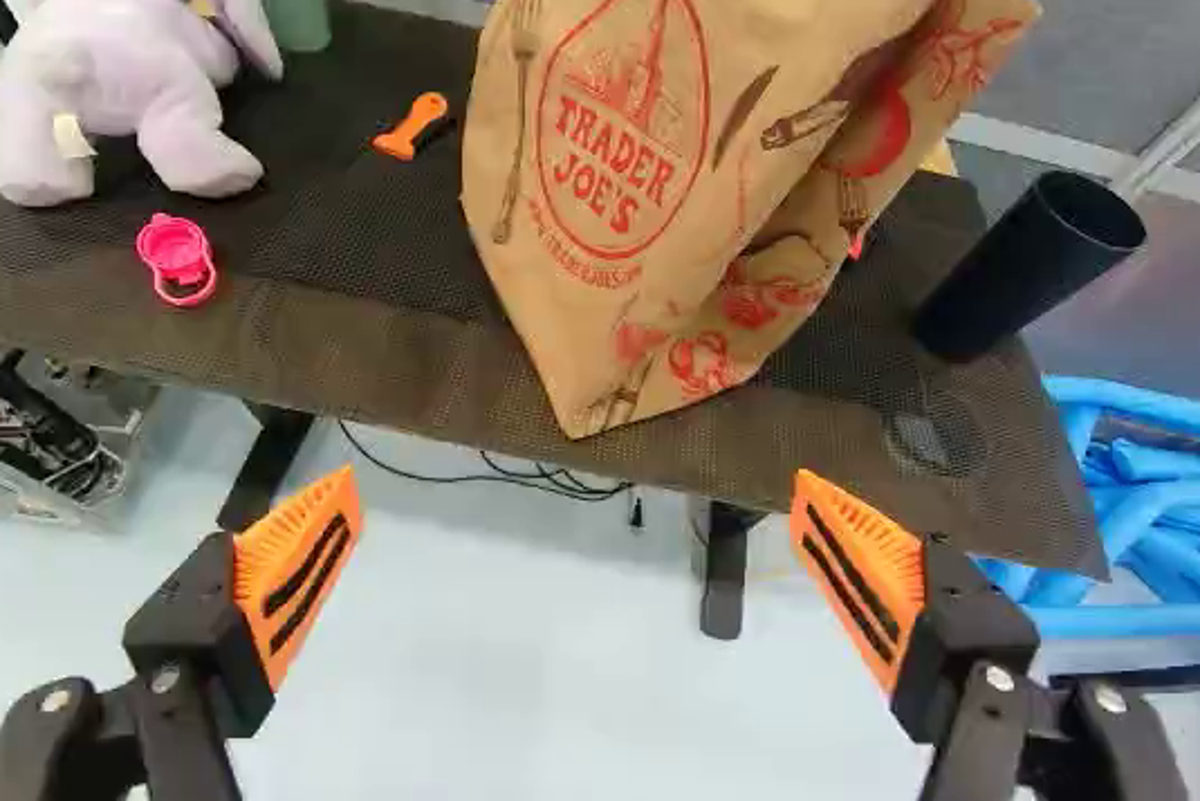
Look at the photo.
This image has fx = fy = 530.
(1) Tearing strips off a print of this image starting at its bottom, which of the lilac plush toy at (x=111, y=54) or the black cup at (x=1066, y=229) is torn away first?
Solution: the black cup
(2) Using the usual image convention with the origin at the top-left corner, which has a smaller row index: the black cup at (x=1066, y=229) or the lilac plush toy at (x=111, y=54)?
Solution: the lilac plush toy
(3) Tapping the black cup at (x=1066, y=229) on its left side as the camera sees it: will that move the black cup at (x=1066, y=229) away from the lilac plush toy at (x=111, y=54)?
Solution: yes
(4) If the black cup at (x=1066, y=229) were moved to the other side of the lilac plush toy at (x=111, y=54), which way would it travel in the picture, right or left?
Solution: left
